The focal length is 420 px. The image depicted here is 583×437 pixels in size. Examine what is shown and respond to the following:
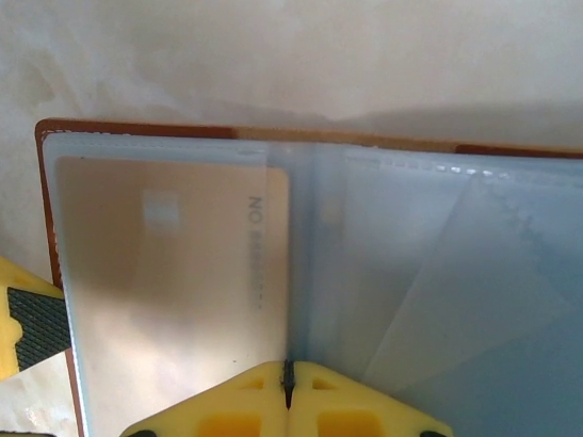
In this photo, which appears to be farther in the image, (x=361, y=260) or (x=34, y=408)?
(x=34, y=408)

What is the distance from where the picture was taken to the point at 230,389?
7.6 centimetres

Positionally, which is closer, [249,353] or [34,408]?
[249,353]

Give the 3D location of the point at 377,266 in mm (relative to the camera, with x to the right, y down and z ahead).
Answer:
(15, 9, 75)

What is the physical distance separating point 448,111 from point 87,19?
8.7 cm

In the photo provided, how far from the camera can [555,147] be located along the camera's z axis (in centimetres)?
6.8

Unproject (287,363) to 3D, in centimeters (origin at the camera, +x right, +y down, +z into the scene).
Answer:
(-0.1, 3.1, 8.8)

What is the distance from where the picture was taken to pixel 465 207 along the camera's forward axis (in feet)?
0.22

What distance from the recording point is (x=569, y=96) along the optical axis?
2.58 inches

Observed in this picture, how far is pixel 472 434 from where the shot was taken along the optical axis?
3.04 inches

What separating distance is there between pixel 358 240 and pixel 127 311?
58 millimetres

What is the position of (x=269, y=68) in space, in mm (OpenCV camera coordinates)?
(-5, -30, 85)

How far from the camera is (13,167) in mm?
126

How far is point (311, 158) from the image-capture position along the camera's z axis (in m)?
0.08

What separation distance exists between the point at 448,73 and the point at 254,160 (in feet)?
0.12

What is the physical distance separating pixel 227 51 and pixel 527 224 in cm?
6.6

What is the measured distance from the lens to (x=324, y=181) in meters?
0.08

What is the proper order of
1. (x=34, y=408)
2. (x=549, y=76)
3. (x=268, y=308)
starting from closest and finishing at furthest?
(x=549, y=76) < (x=268, y=308) < (x=34, y=408)

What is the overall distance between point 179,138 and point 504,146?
0.217ft

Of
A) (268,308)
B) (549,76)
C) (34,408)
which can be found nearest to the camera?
(549,76)

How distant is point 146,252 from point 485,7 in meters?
0.08

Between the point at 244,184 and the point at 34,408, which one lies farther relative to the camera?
the point at 34,408

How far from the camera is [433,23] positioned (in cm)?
7.1
